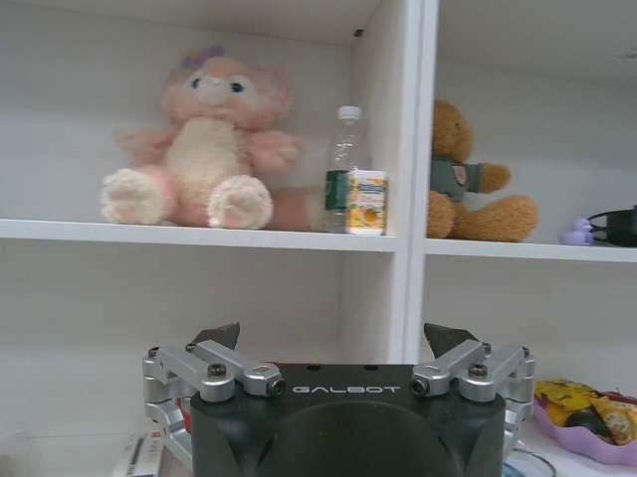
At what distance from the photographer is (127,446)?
56.1 cm

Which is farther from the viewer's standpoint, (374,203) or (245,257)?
(245,257)

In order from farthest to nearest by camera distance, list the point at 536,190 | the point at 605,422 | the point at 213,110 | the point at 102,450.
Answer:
the point at 536,190, the point at 605,422, the point at 102,450, the point at 213,110

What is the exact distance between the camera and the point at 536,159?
756mm

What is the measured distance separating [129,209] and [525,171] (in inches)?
27.64

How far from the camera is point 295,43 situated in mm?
656

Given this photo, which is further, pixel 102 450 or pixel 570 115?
pixel 570 115

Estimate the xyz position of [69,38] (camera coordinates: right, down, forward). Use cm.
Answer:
(-37.6, -31.5, 59.4)

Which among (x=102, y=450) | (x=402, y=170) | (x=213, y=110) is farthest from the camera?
(x=102, y=450)

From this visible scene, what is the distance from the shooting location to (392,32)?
491 mm

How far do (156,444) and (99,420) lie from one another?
12.9 centimetres

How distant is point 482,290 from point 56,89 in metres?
0.805

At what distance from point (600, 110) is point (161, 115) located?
2.755 feet

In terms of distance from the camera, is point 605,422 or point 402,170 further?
point 605,422

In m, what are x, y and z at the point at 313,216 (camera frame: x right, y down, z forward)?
(-0.001, -0.040, 0.603)

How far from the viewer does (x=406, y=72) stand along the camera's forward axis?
17.69 inches

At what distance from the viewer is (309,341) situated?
682mm

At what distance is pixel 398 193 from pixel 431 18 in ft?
0.686

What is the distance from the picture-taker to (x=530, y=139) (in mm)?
751

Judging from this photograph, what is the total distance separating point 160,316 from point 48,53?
17.45 inches

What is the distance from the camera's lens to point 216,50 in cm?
56.9

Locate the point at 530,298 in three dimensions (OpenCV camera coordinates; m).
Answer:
(0.426, 0.111, 0.761)

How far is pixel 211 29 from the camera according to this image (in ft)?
2.068
